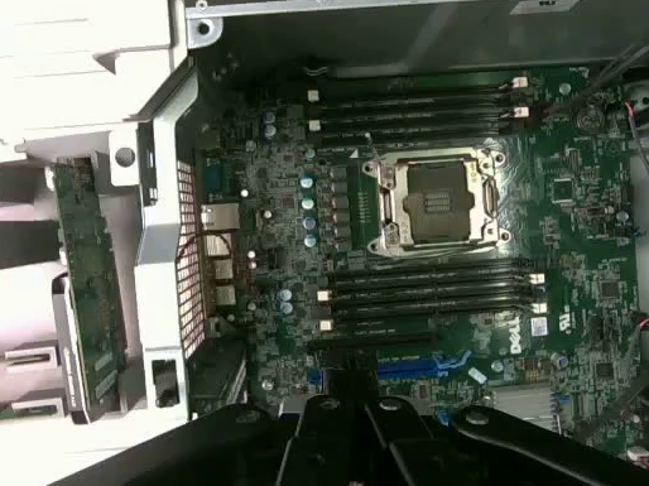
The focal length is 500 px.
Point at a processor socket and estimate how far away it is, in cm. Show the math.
Position in the image: (436, 192)
Opposite edges: (379, 206), (496, 198)
Apparent span = sqrt((496 - 379)**2 + (206 - 198)**2) = 117 px
Actual span ~ 8.4 cm
Depth = focal length * actual span / apparent span = 500 * 8.4 / 117 = 35.9 cm
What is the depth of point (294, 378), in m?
0.35
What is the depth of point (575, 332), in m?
0.36
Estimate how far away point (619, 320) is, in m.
0.36
